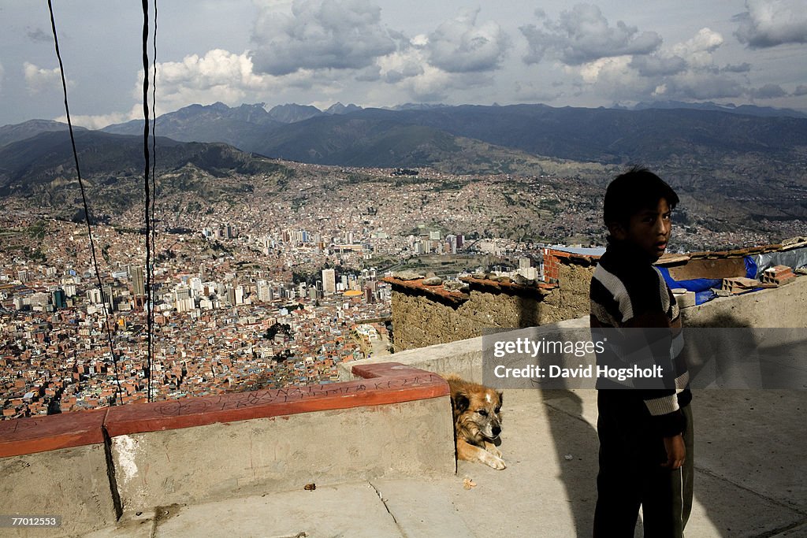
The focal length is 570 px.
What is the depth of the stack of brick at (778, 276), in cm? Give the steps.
Edges: (762, 280), (793, 271)
Physical size ≈ 36.9 cm
Size in pixels = √((793 − 762)² + (280 − 271)²) = 32 px
Depth = focal length × physical size / size in pixels = 570 × 36.9 / 32 = 657.3 cm
